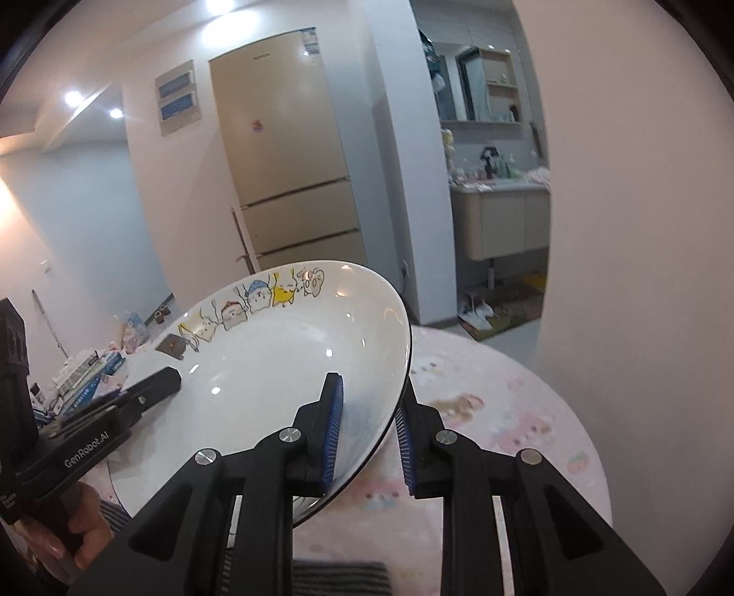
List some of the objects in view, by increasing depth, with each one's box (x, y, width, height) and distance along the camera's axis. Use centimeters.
beige refrigerator: [210, 29, 156, 240]; 102.5 cm
bathroom vanity cabinet: [451, 181, 99, 80]; 140.4 cm
black faucet: [480, 146, 19, 34]; 151.6 cm
floor mat: [460, 274, 85, 68]; 176.7 cm
white slipper: [475, 301, 21, 17]; 177.7 cm
plastic bag: [121, 312, 29, 42]; 225.1 cm

